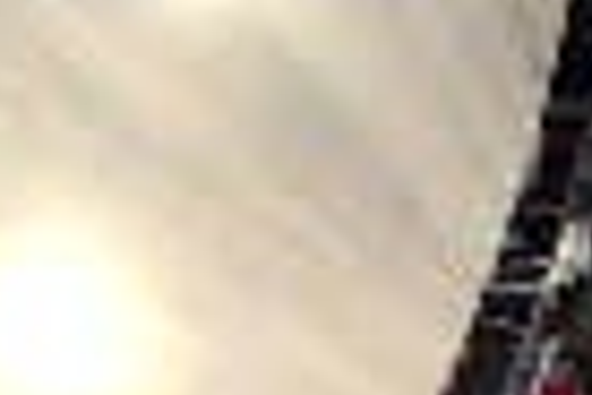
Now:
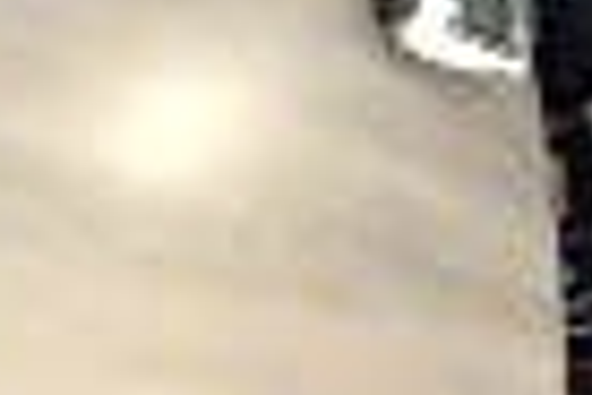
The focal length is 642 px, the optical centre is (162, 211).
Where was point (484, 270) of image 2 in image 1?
out of view
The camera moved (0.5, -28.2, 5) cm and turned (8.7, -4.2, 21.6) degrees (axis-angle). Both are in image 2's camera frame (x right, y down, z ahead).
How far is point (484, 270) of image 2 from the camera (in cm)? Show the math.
In image 1: out of view, so can't triangulate
Depth by eye ~ 45.7 cm
